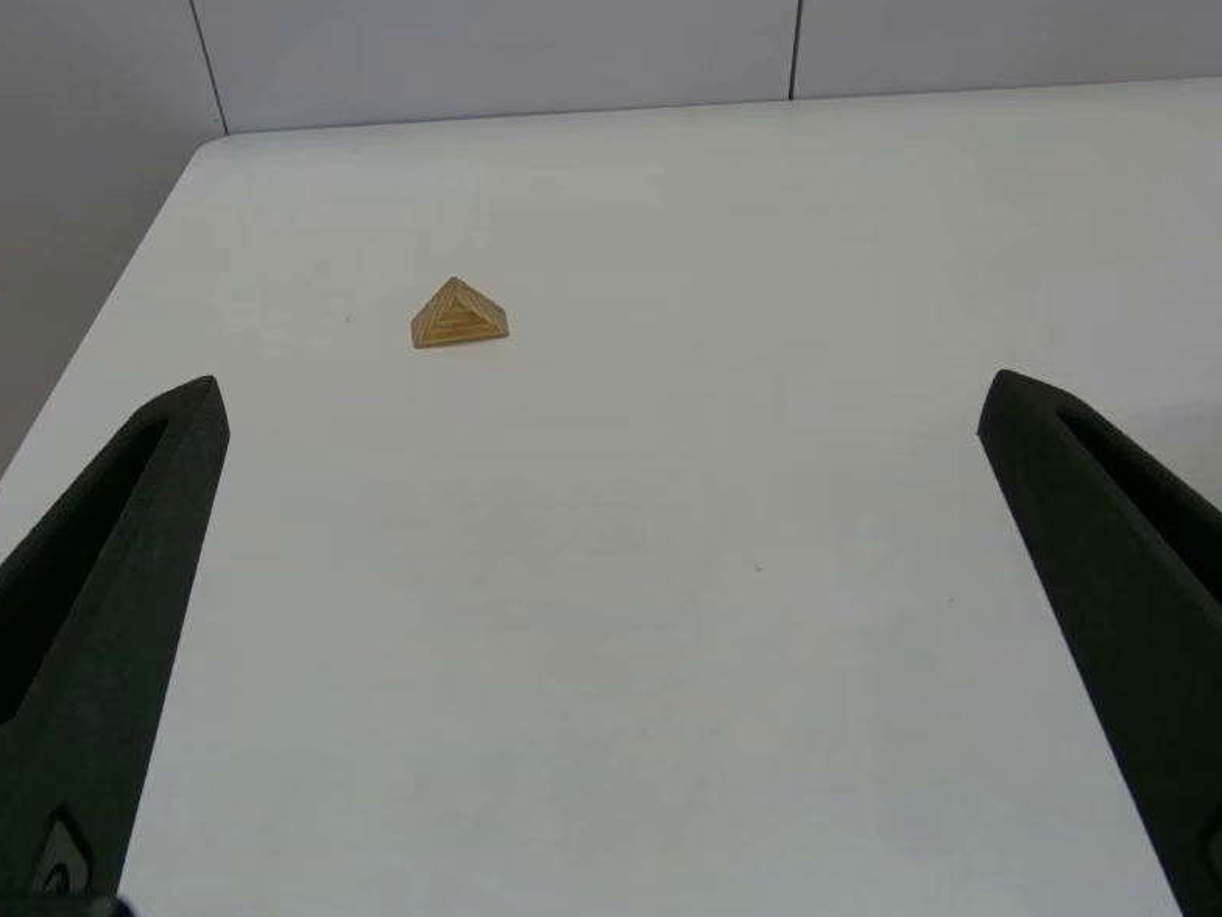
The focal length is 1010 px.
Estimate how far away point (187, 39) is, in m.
0.67
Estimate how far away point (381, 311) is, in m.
0.53
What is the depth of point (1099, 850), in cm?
29.1
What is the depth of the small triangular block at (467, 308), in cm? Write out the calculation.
Actual size ≈ 4.2 cm
Edges: (414, 316), (498, 304)
Size in the image = √((498 − 414)² + (316 − 304)²) = 85 px
Depth = focal length × actual size / size in the image = 1010 × 4.2 / 85 = 49.9 cm
